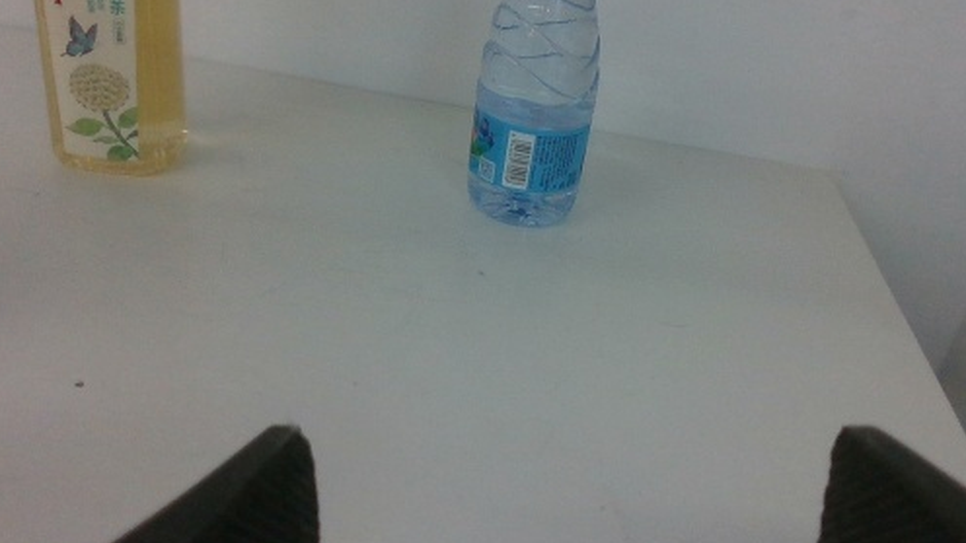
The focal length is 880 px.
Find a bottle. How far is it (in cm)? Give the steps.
Location: (540, 53)
Endpoints: (484, 57), (597, 76)
Span in the image = √((597 − 484)² + (76 − 57)²) = 115 px
Real span ≈ 6.0 cm
Distance = focal length × real span ÷ span in the image = 880 × 6.0 ÷ 115 = 45.9 cm
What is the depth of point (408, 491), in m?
0.315
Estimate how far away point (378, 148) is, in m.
0.558
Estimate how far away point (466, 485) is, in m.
0.322
